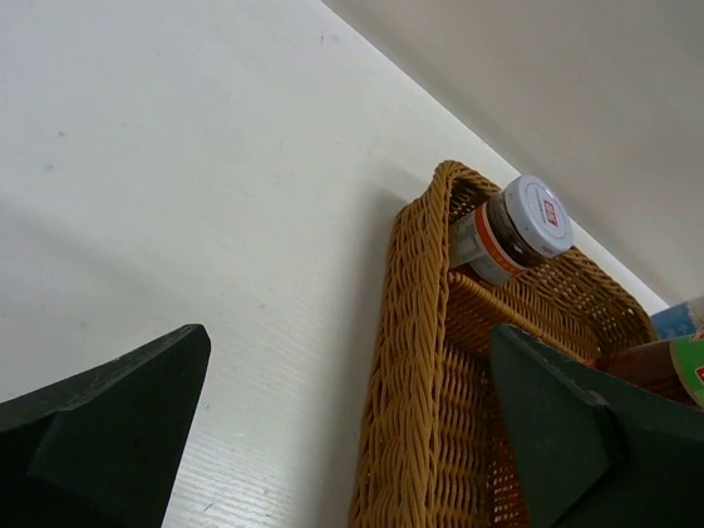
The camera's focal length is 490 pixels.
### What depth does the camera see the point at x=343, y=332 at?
The depth is 0.313 m.

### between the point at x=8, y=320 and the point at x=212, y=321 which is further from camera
The farther one is the point at x=212, y=321.

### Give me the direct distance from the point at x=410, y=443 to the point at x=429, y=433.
~0.010 m

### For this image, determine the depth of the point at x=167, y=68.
Depth: 0.335 m.

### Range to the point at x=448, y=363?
0.346 m or so.

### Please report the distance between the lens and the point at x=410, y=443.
Its depth is about 0.228 m.

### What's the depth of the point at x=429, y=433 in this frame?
I'd estimate 0.229 m.

